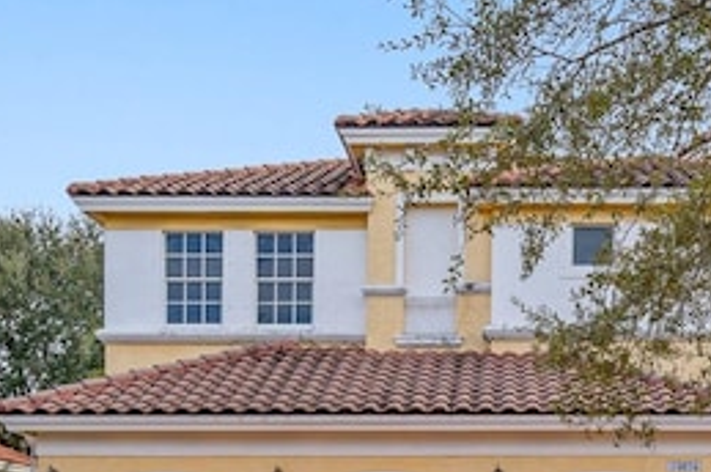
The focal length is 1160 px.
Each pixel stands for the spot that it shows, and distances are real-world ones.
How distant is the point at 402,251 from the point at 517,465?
501 cm

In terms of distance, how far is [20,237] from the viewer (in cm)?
3752

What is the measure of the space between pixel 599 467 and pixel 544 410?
118 cm

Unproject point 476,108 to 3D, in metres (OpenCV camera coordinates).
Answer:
(0.97, -1.01, 9.30)

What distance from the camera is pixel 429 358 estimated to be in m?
18.8

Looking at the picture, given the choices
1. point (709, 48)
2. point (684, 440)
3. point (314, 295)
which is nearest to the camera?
point (709, 48)

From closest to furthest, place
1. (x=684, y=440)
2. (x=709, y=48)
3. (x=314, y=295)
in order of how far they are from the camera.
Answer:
(x=709, y=48), (x=684, y=440), (x=314, y=295)

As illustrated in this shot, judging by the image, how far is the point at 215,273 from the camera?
2045 centimetres

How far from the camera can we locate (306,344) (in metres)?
19.9

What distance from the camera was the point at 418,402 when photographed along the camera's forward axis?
16089 millimetres

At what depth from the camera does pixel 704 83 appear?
9143mm

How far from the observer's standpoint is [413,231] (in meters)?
19.7

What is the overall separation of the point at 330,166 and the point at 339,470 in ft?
24.8

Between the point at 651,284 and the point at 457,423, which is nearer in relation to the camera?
the point at 651,284

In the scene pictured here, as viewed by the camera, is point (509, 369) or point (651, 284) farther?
point (509, 369)

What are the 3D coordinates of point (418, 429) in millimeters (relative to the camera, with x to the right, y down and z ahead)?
(881, 2692, 15996)

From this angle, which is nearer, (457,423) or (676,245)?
(676,245)

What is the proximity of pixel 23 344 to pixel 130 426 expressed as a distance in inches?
838

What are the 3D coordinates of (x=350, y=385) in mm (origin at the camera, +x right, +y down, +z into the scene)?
(-69, 2217, 17158)

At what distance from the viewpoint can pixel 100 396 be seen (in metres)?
17.0

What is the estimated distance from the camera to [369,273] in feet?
65.1

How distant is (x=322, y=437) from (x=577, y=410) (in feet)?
20.3

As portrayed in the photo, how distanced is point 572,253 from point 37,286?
871 inches
